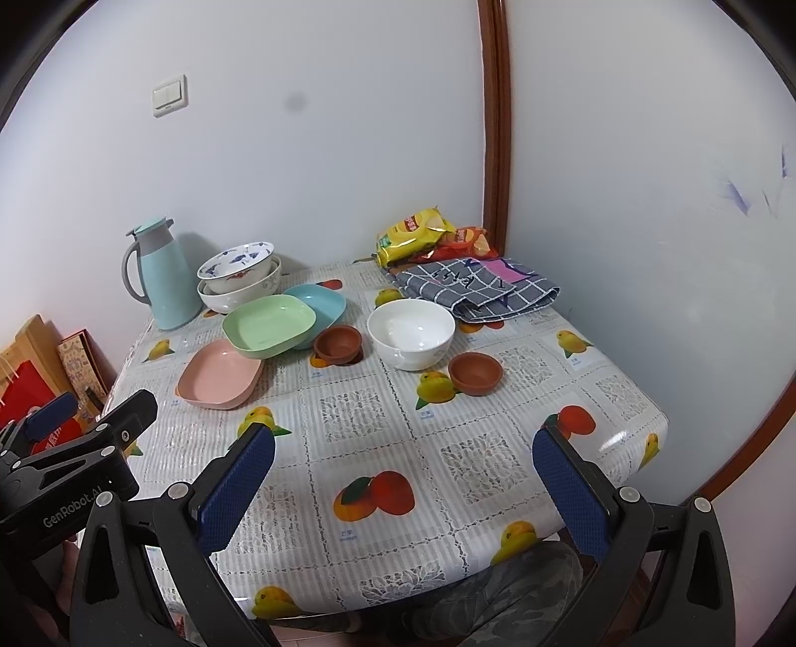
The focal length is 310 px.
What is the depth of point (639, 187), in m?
0.371
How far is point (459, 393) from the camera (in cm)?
39.4
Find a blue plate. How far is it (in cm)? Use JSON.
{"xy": [327, 302], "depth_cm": 54.3}
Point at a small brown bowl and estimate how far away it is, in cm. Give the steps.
Position in the image: (476, 374)
Opposite edges: (449, 374), (502, 374)
Size in the image = 502 − 449 = 53 px
Real size ≈ 7.0 cm
Distance = focal length × real size ÷ size in the image = 310 × 7.0 ÷ 53 = 40.9 cm
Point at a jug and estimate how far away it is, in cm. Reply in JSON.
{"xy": [167, 279], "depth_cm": 48.9}
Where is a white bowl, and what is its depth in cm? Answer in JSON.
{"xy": [410, 331], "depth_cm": 46.6}
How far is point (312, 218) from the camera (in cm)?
67.2
